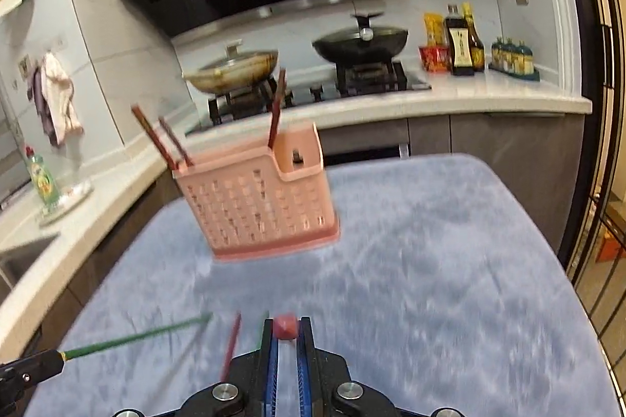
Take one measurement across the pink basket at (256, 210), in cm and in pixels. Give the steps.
True size: about 15.9 cm
Opposite edges: (242, 142), (274, 255)
Size in the image = sqrt((274 - 242)^2 + (255 - 142)^2) = 117 px
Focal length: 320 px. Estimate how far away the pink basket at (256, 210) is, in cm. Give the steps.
Depth = focal length * true size / size in the image = 320 * 15.9 / 117 = 43.5 cm
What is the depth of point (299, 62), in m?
1.16
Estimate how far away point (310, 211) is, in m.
0.40
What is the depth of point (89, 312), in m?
0.45
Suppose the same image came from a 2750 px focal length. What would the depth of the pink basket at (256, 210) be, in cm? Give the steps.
Depth = focal length * true size / size in the image = 2750 * 15.9 / 117 = 373.7 cm
